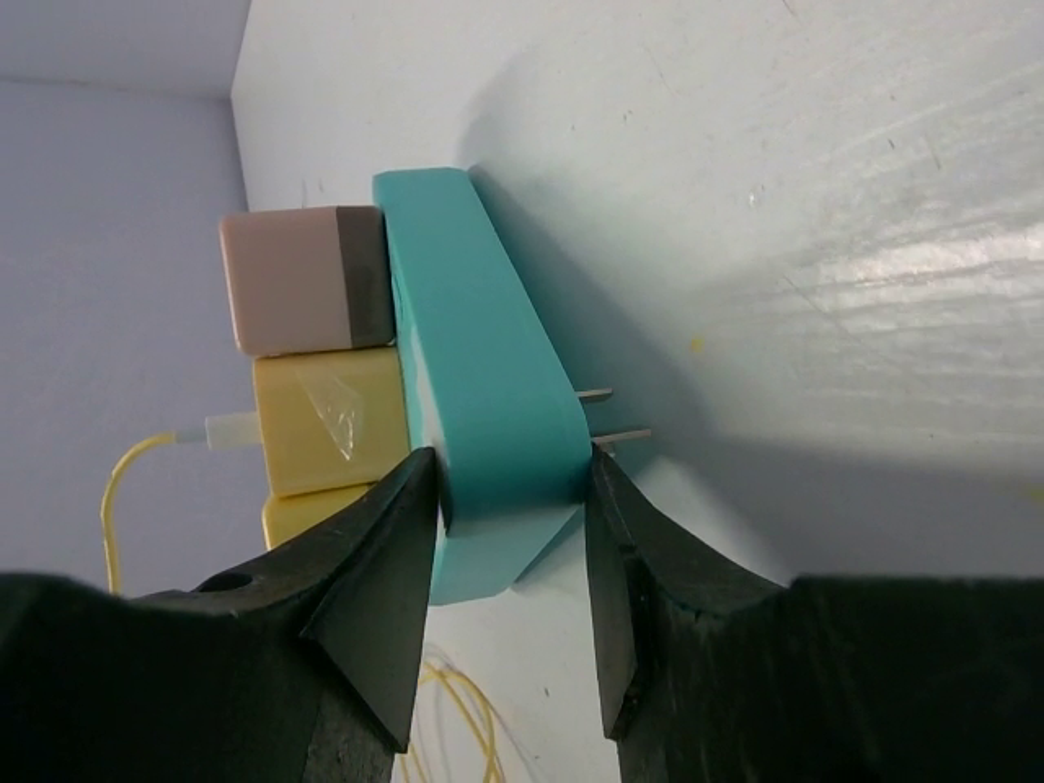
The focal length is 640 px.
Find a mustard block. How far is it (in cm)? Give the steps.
Location: (331, 408)
Opposite edges: (324, 353), (340, 487)
Size in the image = √((340 - 324)² + (487 - 353)²) = 135 px
True size ≈ 4.0 cm
Distance = focal length · true size / size in the image = 640 · 4.0 / 135 = 19.0 cm
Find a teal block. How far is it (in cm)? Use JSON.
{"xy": [491, 398], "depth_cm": 13.3}
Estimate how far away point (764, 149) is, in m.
0.113
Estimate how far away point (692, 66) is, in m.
0.124
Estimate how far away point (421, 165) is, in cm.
24.3
